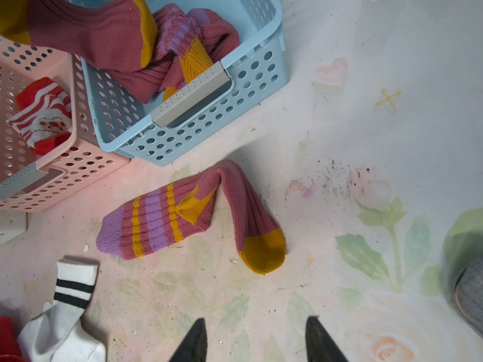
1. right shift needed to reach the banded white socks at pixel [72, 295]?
No
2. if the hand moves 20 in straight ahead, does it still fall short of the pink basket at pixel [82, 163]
No
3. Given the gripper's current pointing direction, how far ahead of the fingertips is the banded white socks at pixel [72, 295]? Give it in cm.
15.5
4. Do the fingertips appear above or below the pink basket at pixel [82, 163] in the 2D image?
Below
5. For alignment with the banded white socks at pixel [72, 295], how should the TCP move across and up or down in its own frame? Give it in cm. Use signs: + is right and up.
[-24.9, -16.1]
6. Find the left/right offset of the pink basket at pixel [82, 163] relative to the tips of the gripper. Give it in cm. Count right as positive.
-22.0
